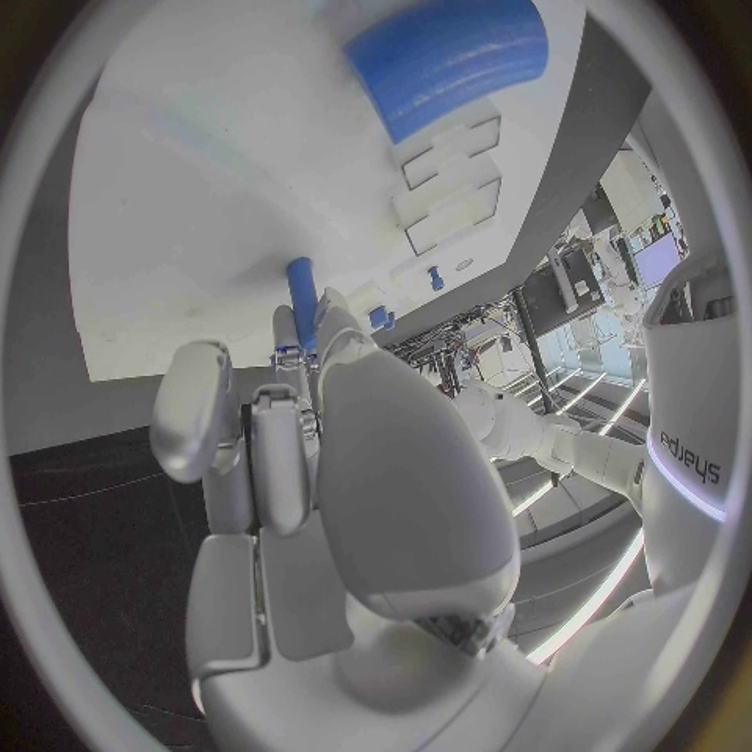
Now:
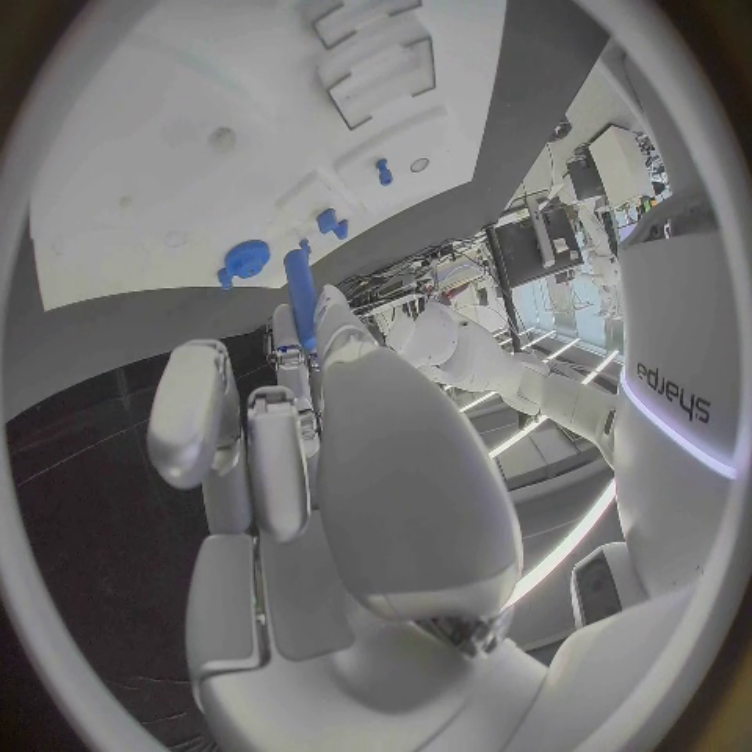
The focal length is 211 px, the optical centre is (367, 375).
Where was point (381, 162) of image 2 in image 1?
[433, 268]
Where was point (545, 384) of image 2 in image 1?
[577, 443]
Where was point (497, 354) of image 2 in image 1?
[531, 420]
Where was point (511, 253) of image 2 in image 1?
[534, 302]
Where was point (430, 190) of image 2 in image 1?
[468, 277]
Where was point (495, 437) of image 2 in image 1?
[527, 487]
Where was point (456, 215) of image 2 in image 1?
[488, 288]
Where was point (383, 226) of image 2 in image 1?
[422, 308]
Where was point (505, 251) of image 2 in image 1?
[528, 302]
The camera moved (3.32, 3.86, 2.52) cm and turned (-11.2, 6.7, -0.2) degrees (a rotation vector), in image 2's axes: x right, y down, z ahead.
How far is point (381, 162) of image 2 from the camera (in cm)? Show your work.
In image 1: (433, 268)
Lens distortion: too large to triangulate
Depth by eye ≈ 16.9 cm
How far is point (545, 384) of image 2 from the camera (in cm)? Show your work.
In image 1: (577, 443)
Lens distortion: too large to triangulate
Depth by eye ≈ 42.2 cm
